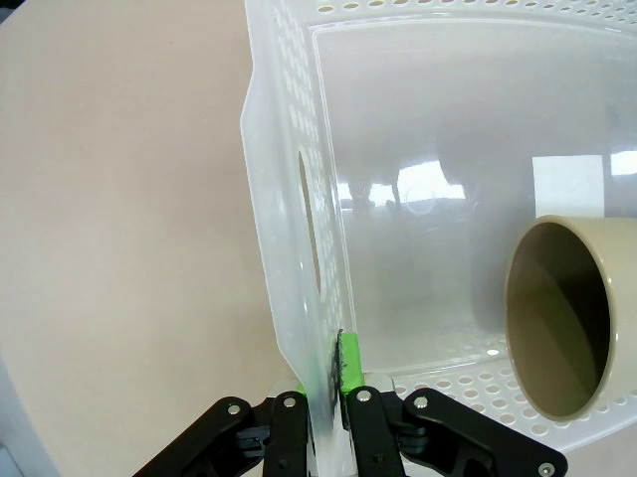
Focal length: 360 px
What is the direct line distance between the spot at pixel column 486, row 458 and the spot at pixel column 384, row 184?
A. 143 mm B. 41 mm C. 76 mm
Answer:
A.
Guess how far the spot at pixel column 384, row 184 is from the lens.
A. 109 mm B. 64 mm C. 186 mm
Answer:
C.
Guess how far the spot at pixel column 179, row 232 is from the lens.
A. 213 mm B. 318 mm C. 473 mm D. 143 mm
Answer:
A.
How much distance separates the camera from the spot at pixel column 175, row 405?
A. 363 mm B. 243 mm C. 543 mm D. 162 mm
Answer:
B.
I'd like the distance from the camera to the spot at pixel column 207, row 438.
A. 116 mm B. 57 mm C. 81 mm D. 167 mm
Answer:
C.
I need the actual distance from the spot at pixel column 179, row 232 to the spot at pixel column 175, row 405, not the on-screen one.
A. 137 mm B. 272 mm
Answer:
A.
